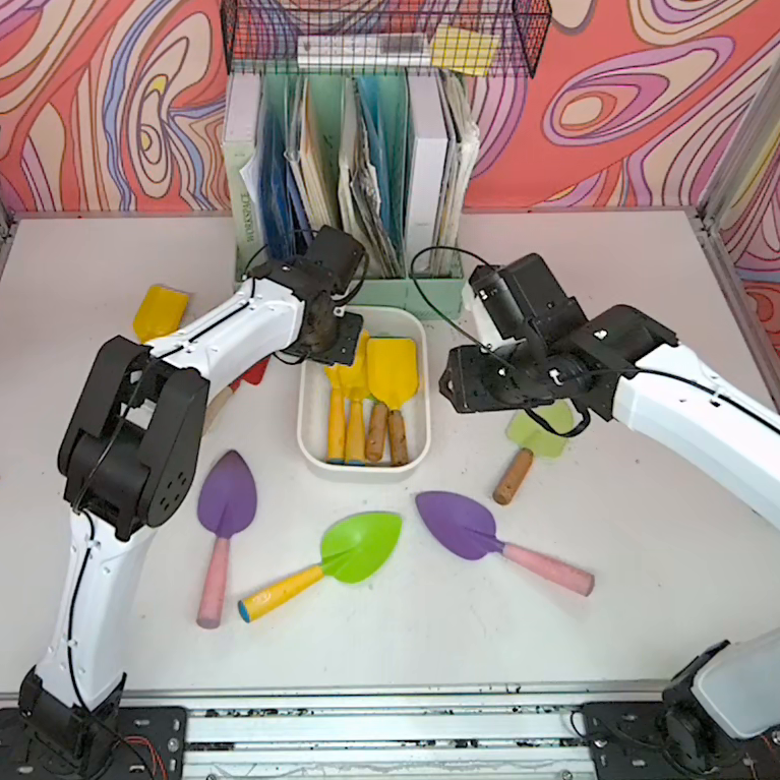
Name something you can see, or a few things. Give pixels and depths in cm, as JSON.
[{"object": "green scoop yellow handle", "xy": [354, 549], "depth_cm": 87.8}, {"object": "yellow sponge in basket", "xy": [457, 48], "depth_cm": 92.7}]
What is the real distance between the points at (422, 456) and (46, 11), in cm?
76.1
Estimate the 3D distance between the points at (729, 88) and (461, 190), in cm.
45.6
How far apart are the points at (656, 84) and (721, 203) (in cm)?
27.0
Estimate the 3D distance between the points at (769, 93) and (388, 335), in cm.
65.4
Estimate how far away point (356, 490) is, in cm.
92.6
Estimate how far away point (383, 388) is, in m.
1.00
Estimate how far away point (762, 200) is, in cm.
114.4
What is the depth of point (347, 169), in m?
0.95
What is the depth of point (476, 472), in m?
0.94
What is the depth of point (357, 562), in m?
0.87
